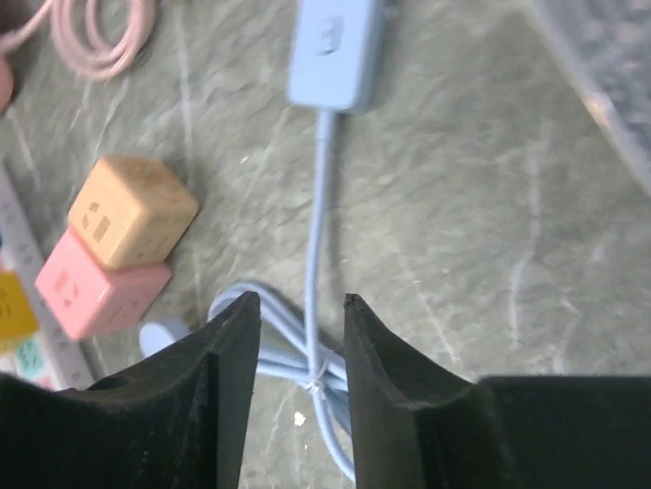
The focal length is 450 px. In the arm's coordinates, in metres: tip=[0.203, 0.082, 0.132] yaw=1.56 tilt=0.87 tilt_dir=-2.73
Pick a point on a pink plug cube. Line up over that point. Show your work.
Pink plug cube: pixel (99, 300)
Spot straight below the gripper: (405, 257)
Offset right in the picture ≈ -0.190 m
Offset up in the picture ≈ -0.033 m
Picture right, in the arm's axes = (cos(yaw), sin(yaw)) = (cos(1.56), sin(1.56)) = (0.011, 1.000)
Picture up, in the arm's axes = (-sin(yaw), cos(yaw)) = (-1.000, 0.011)
Move = offset right × picture right + offset up × picture up = -0.190 × (0.011, 1.000) + (-0.033) × (-1.000, 0.011) = (0.031, -0.190) m
New position = tip + move = (0.203, 0.082) + (0.031, -0.190) = (0.234, -0.108) m
Length of the move = √(0.031² + (-0.190)²) = 0.193 m
Lined up before moving (within 0.02 m)? 0.193 ≥ 0.02, so no
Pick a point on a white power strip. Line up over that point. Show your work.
White power strip: pixel (47, 362)
Spot straight below the gripper: (405, 257)
Offset right in the picture ≈ -0.294 m
Offset up in the picture ≈ -0.101 m
Picture right, in the arm's axes = (cos(yaw), sin(yaw)) = (cos(1.56), sin(1.56)) = (0.011, 1.000)
Picture up, in the arm's axes = (-sin(yaw), cos(yaw)) = (-1.000, 0.011)
Move = offset right × picture right + offset up × picture up = -0.294 × (0.011, 1.000) + (-0.101) × (-1.000, 0.011) = (0.098, -0.295) m
New position = tip + move = (0.203, 0.082) + (0.098, -0.295) = (0.301, -0.213) m
Length of the move = √(0.098² + (-0.295)²) = 0.311 m
Lined up before moving (within 0.02 m)? 0.311 ≥ 0.02, so no
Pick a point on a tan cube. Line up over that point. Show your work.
Tan cube: pixel (135, 208)
Spot straight below the gripper: (405, 257)
Offset right in the picture ≈ -0.154 m
Offset up in the picture ≈ 0.029 m
Picture right, in the arm's axes = (cos(yaw), sin(yaw)) = (cos(1.56), sin(1.56)) = (0.011, 1.000)
Picture up, in the arm's axes = (-sin(yaw), cos(yaw)) = (-1.000, 0.011)
Move = offset right × picture right + offset up × picture up = -0.154 × (0.011, 1.000) + 0.029 × (-1.000, 0.011) = (-0.031, -0.154) m
New position = tip + move = (0.203, 0.082) + (-0.031, -0.154) = (0.172, -0.072) m
Length of the move = √((-0.031)² + (-0.154)²) = 0.157 m
Lined up before moving (within 0.02 m)? 0.157 ≥ 0.02, so no
